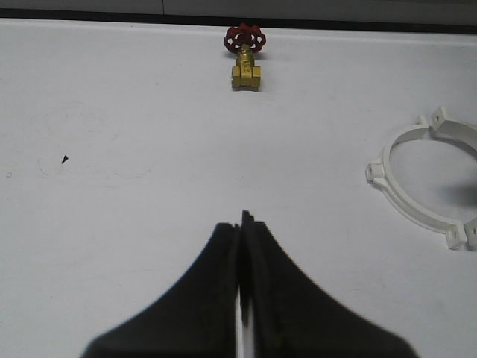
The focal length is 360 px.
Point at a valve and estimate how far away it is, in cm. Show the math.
Location: (244, 40)
Opposite edges: (244, 24), (244, 86)
Size in the image = 86 - 24 = 62 px
Real size ≈ 7.4 cm
Depth = focal length * real size / size in the image = 360 * 7.4 / 62 = 43.0 cm
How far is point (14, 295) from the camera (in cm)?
29.5
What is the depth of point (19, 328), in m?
0.282
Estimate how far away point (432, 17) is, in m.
0.529
